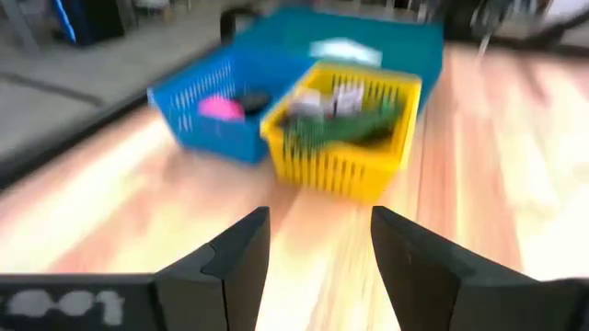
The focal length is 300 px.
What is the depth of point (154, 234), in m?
0.22
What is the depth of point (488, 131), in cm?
35.0
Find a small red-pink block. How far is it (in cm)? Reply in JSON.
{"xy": [219, 107], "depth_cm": 30.4}
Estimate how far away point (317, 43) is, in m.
0.51
